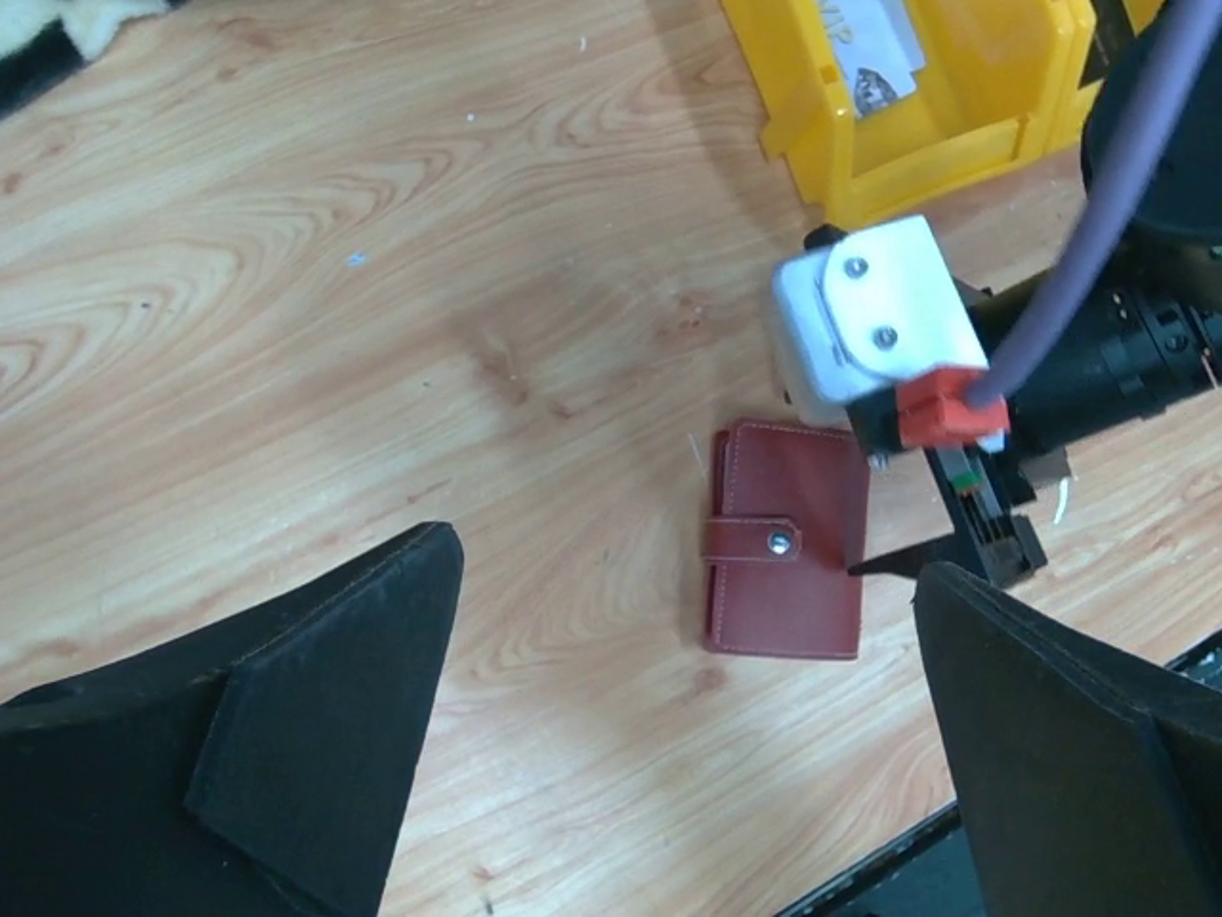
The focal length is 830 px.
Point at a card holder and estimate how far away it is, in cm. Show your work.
Pixel: (787, 566)
Opposite edges: (779, 658), (790, 423)
Span in pixels = √((790 - 779)² + (658 - 423)²) = 235 px
Actual span ≈ 10.5 cm
Distance from the camera = focal length · actual span / span in pixels = 830 · 10.5 / 235 = 37.1 cm
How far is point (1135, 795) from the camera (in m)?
0.08
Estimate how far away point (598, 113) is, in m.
0.38
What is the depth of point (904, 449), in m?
0.21
